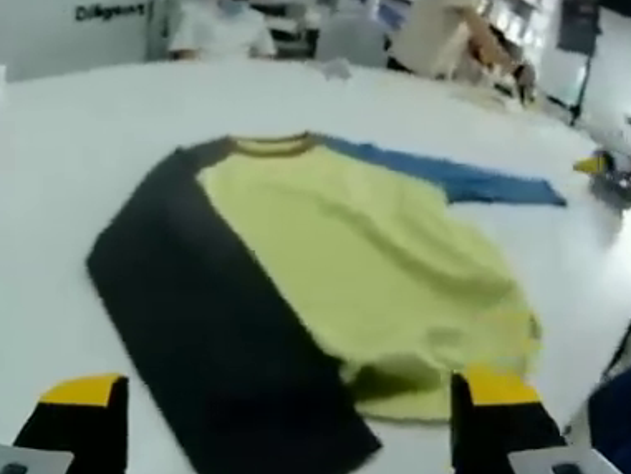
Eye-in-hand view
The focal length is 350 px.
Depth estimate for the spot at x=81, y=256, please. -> Around 24.9 centimeters
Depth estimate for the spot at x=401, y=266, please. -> Around 29.7 centimeters
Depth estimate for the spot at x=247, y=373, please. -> Around 18.4 centimeters
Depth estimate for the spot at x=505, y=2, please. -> Around 296.3 centimeters
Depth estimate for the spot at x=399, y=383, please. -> Around 19.4 centimeters
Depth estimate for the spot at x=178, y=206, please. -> Around 29.4 centimeters
